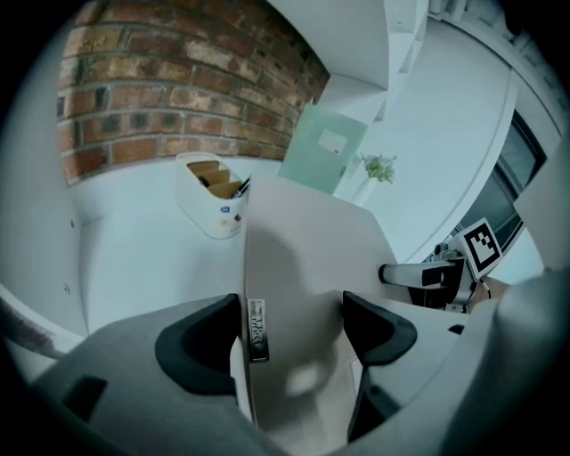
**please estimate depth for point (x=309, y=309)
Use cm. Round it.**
10 centimeters.

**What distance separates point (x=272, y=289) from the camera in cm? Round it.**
10 centimeters.

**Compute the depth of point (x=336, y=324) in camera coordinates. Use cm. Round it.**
10 centimeters.

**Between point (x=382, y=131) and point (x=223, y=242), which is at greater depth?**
Point (x=382, y=131).

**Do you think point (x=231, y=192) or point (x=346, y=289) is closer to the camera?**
Point (x=346, y=289).

